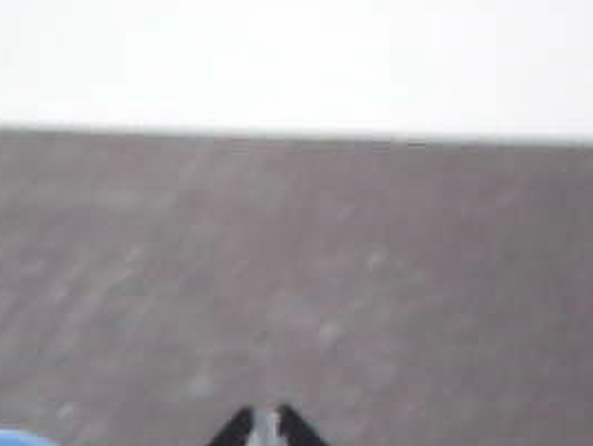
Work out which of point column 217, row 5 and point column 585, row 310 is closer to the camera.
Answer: Point column 585, row 310.
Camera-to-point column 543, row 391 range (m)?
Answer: 0.526 m.
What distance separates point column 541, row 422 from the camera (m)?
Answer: 0.506 m.
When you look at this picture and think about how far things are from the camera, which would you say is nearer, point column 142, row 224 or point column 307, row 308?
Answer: Point column 307, row 308.
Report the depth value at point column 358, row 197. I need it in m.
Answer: 0.730 m.
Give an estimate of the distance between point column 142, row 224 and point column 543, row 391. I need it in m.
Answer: 0.317 m.
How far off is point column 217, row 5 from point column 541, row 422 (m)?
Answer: 0.431 m.
